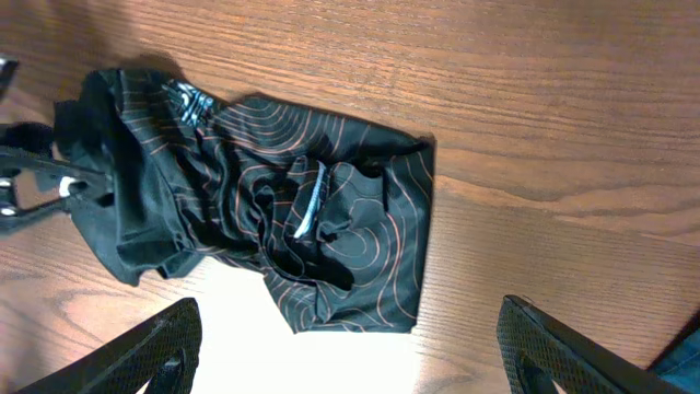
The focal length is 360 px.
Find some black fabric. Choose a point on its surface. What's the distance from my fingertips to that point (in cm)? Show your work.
Where the fingertips would meet: pixel (346, 325), depth ~ 9.5 cm
Black fabric: pixel (224, 170), depth ~ 33.0 cm
Forward = object depth - fingertip depth = 33.0 - 9.5 = 23.5 cm
Right of the fingertips ~ -11.3 cm
Down from the fingertips ~ -5.8 cm
Distance = sqrt(forward**2 + right**2 + down**2) = sqrt(23.5**2 + (-11.3)**2 + (-5.8)**2) = 26.7 cm
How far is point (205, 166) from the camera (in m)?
0.33
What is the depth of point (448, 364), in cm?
36.8
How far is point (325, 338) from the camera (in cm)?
38.2
